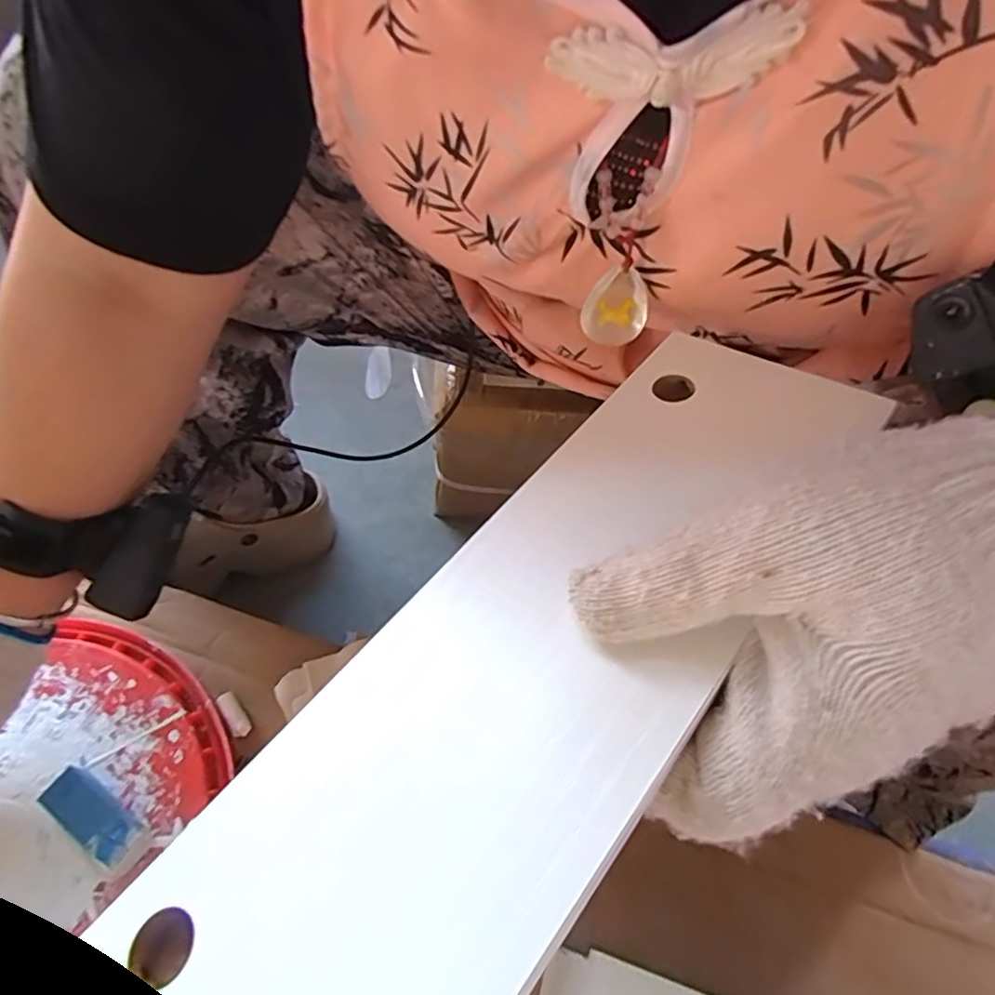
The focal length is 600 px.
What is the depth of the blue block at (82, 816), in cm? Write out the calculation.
Edge pixels: (55, 778), (127, 851)
Physical size ≈ 6.2 cm
Size in pixels = √((127 − 55)² + (851 − 778)²) = 103 px
Distance from the camera = focal length × physical size ÷ size in pixels = 600 × 6.2 ÷ 103 = 36.1 cm
